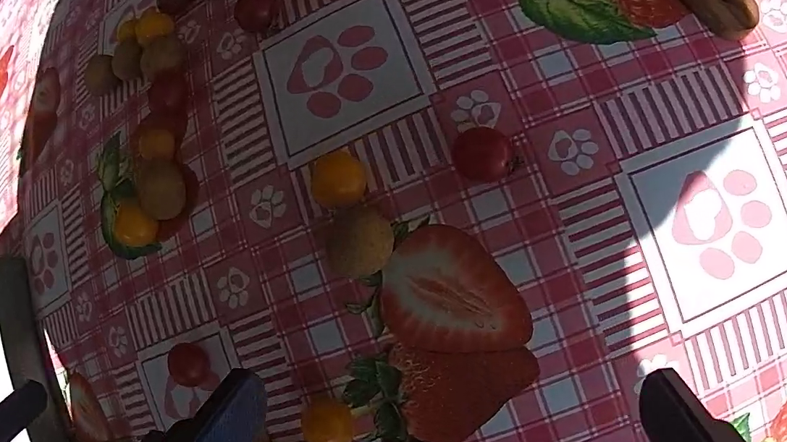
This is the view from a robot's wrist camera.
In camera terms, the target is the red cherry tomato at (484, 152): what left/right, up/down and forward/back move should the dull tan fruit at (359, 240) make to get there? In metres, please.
0.044 metres to the right, then 0.031 metres up, then 0.001 metres back.

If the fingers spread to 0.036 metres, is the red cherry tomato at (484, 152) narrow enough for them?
Yes.

